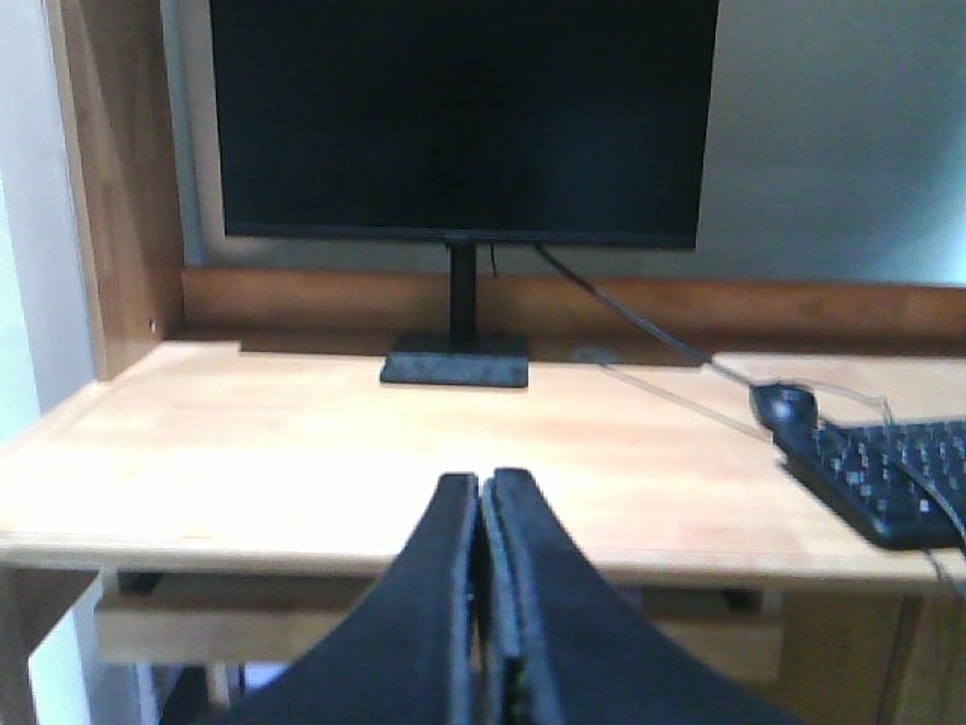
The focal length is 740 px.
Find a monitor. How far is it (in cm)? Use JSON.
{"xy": [461, 121], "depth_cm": 81.3}
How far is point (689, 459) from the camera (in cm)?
70.2
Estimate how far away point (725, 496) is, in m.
0.640
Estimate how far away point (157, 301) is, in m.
0.955
